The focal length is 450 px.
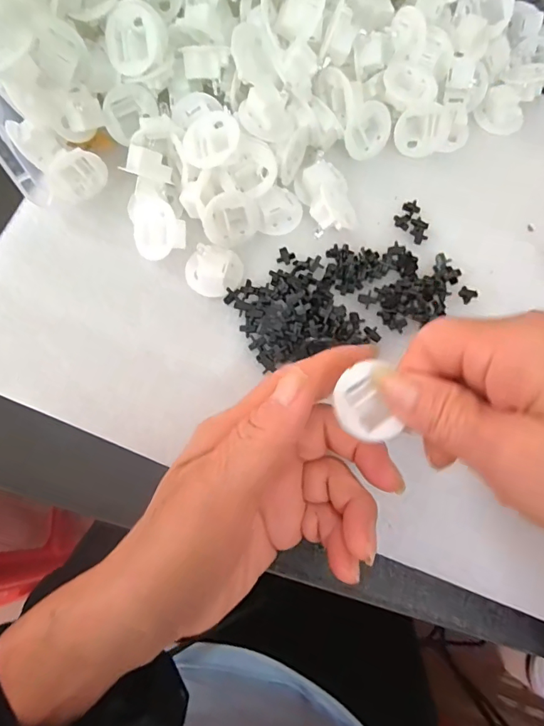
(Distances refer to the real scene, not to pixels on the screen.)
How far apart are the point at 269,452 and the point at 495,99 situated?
0.905 ft

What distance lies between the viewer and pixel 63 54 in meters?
0.237

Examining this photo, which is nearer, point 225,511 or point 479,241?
point 225,511

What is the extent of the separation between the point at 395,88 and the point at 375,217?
0.244ft

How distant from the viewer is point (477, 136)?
0.301m

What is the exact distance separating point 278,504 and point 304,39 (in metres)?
0.252

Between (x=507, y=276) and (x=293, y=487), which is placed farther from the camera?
(x=507, y=276)

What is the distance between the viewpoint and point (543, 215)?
28.2 cm

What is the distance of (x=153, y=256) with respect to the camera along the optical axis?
10.22 inches

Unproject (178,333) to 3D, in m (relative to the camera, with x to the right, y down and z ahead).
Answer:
(-0.053, -0.017, 0.258)

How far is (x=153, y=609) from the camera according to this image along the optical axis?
16.9 cm

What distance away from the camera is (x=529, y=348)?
0.471 ft

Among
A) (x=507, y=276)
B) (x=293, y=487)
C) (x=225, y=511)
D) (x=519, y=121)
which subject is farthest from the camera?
(x=519, y=121)

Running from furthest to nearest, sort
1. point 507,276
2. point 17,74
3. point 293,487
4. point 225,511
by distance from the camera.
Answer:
point 507,276 > point 17,74 > point 293,487 > point 225,511

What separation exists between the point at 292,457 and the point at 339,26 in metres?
0.231

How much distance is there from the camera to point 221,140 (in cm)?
24.8

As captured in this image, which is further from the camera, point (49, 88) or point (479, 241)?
point (479, 241)

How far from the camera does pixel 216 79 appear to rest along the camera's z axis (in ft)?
0.858

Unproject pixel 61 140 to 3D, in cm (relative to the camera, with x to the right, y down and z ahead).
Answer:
(-12.2, -12.8, 26.2)

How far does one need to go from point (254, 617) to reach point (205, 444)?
234mm

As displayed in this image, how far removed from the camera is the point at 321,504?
210 millimetres

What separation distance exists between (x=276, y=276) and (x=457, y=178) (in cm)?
13.7

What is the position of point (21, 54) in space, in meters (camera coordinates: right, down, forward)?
(-0.125, -0.154, 0.227)
